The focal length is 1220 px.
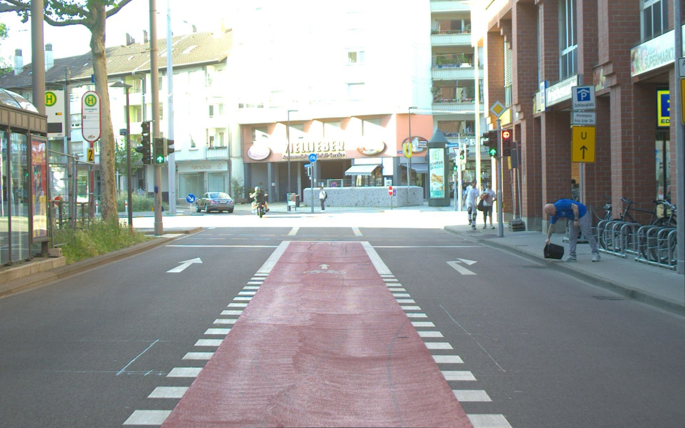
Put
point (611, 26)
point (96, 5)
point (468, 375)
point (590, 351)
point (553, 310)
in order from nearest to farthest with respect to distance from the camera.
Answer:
point (468, 375), point (590, 351), point (553, 310), point (611, 26), point (96, 5)

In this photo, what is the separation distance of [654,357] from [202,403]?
15.6 feet

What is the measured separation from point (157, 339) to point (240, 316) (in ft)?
7.33

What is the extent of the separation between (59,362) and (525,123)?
3529 centimetres

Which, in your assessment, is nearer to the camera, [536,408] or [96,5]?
[536,408]

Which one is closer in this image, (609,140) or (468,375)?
(468,375)

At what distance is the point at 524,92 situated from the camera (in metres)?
40.8

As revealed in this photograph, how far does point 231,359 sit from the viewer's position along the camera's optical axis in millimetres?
10928

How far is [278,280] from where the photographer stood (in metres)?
20.2

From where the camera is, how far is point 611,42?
1093 inches

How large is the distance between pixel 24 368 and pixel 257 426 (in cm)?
314

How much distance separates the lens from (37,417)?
8.01 m

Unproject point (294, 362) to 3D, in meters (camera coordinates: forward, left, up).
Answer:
(10.78, 0.40, -1.34)

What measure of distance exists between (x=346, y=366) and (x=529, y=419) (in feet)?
8.78

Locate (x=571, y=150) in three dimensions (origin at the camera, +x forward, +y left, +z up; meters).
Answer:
(36.48, -6.90, 1.76)

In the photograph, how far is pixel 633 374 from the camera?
10.3 metres

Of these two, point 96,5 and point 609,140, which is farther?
point 96,5

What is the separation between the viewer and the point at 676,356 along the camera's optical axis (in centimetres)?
1140

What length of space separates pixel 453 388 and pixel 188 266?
14.7m

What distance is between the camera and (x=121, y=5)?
3343cm

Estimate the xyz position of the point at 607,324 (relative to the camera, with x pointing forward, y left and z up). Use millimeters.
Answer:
(14335, -3132, -1340)

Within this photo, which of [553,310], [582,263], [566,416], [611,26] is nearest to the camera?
[566,416]

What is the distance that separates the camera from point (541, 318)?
14867 millimetres
